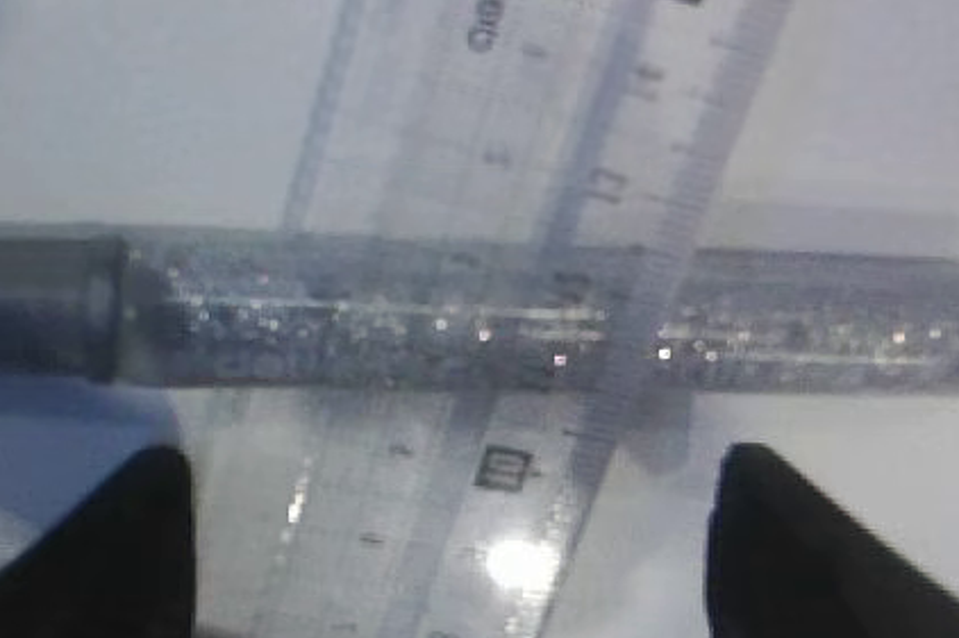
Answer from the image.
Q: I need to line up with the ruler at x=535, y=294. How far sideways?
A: It comes to 0.008 m right.
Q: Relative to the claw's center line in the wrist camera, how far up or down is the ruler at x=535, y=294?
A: Offset is 0.027 m up.
